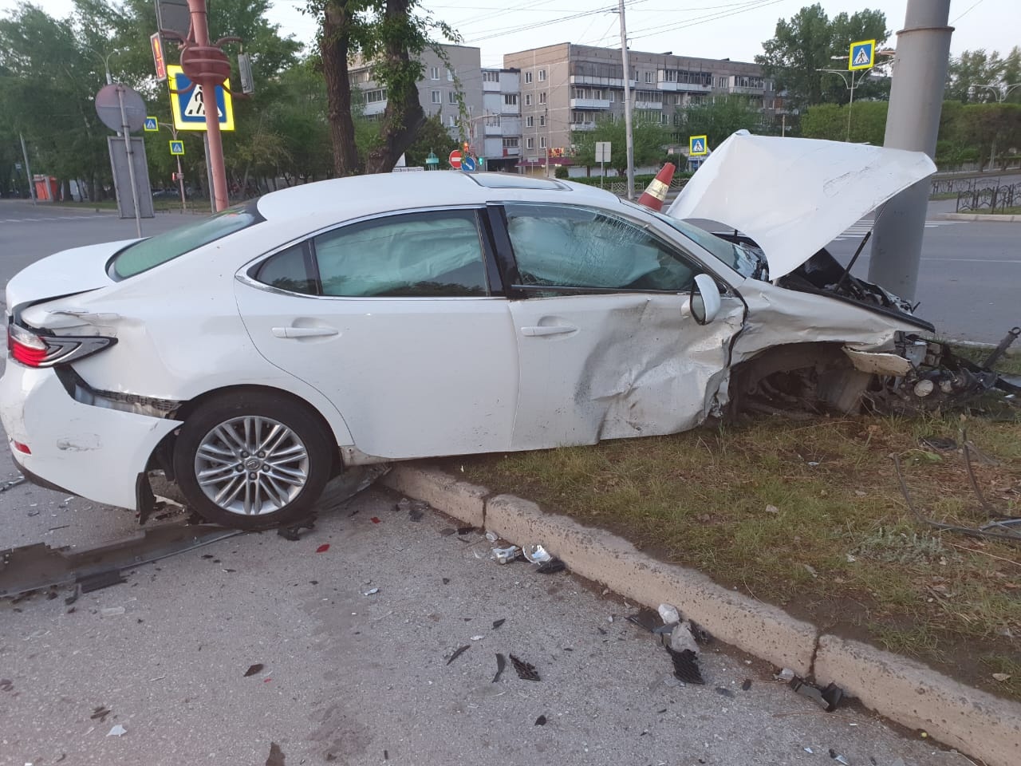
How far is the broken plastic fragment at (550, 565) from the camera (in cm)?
355.3
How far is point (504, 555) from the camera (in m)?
3.695
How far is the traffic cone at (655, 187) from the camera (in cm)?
567.6
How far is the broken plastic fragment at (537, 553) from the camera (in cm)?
364.8
